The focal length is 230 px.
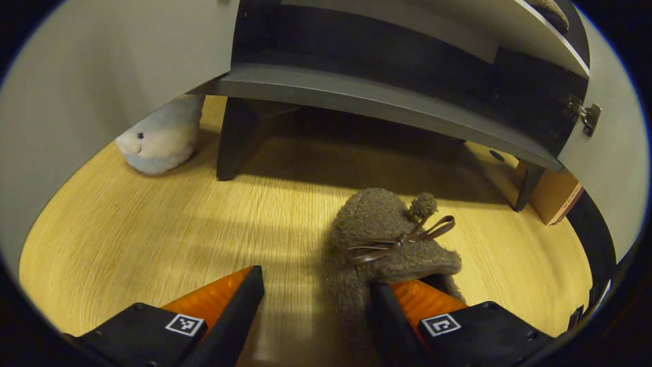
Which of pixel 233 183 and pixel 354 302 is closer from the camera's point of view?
pixel 354 302

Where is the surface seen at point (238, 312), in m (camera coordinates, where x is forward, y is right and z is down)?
(0.087, -0.042, 0.074)

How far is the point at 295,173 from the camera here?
26.1 centimetres

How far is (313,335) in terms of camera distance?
12.5 centimetres

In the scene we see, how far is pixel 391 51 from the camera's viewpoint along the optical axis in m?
0.392

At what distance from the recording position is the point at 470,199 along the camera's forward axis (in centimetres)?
28.1

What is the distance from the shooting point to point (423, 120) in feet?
0.608

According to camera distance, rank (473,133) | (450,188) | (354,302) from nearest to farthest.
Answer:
(354,302), (473,133), (450,188)

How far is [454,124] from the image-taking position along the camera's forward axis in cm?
18.4

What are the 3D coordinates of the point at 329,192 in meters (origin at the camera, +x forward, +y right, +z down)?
(0.245, 0.004, 0.012)

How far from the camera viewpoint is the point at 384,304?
0.099m

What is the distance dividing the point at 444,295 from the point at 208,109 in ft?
1.446

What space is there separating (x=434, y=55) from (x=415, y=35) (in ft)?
0.228

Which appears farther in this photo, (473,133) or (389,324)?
(473,133)

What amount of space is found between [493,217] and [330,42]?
478mm

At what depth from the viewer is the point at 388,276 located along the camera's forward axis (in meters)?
0.115

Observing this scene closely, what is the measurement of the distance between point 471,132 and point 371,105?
112 mm

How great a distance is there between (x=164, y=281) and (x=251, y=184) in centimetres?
14.8

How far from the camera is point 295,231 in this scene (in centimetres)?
19.8

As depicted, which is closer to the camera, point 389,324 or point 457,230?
point 389,324

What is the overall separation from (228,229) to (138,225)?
0.316ft

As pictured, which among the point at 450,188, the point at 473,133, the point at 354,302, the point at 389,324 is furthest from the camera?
the point at 450,188

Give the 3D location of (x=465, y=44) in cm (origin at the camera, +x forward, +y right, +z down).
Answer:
(33.8, 32.7, -35.1)
